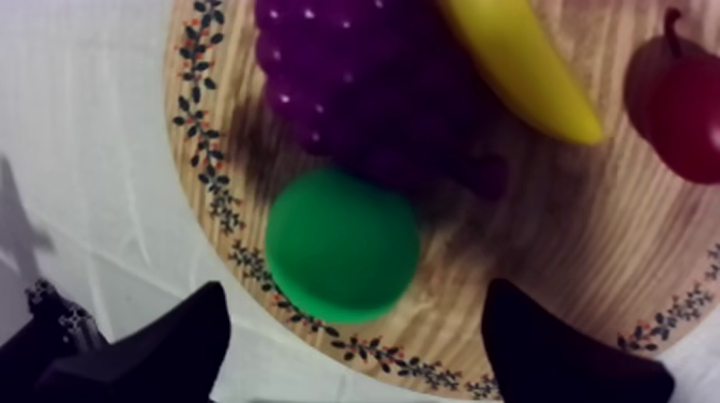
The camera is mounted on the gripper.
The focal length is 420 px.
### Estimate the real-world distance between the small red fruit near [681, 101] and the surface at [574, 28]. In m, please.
about 0.054m

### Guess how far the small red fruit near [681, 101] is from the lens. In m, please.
about 0.107m

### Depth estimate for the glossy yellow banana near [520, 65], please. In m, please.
about 0.122m

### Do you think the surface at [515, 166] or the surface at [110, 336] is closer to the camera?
the surface at [515, 166]

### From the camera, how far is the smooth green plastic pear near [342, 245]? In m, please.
about 0.151m

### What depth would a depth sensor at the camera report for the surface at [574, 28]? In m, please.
about 0.141m

